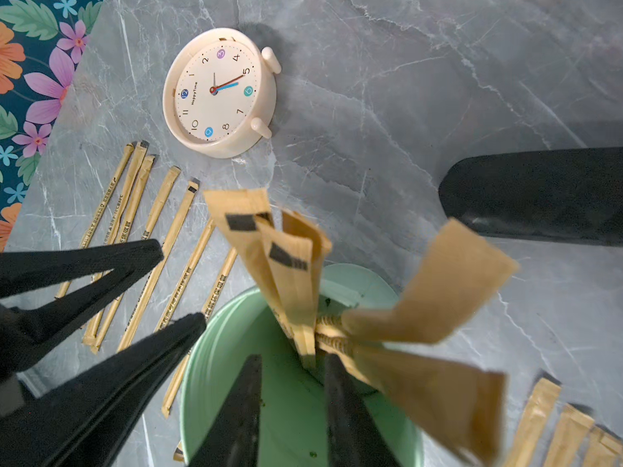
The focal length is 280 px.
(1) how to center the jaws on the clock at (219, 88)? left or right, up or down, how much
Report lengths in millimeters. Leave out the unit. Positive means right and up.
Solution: (-71, 62)
